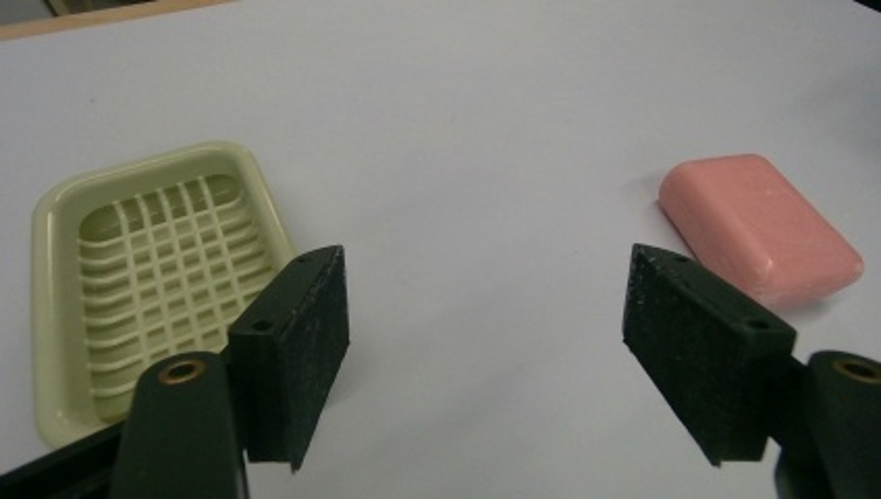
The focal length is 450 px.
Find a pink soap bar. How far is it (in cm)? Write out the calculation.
Pixel: (759, 238)
Endpoints: (686, 163), (820, 296)
Apparent size = √((820 − 686)² + (296 − 163)²) = 189 px
Physical size ≈ 7.9 cm
Depth = focal length × physical size / apparent size = 450 × 7.9 / 189 = 18.8 cm
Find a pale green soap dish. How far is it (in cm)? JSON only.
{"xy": [163, 246], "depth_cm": 18.5}
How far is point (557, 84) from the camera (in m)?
0.301
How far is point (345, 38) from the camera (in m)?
0.319
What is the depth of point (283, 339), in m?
0.068
